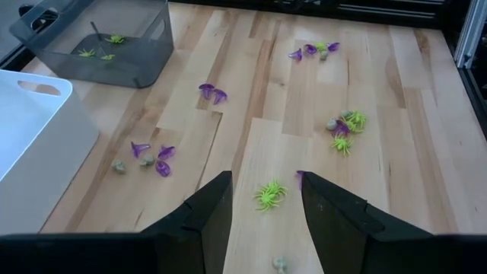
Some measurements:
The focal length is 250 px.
The off-center distance of the tiny pale greyish plastic trinket located at x=117, y=164 from the gripper centerline is 17 cm left.
The off-center distance of the green spider located at x=342, y=143 from the gripper centerline is 12 cm right.
Viewed through the wrist-mounted camera, the lime-green spider located at x=268, y=195 is displaced vertically from the gripper's boresight by 10 cm down.
The tiny pale greyish plastic trinket located at x=117, y=164 is at a depth of 31 cm.
The gripper's remaining advance to be level with the lime-green spider located at x=268, y=195 is 15 cm.
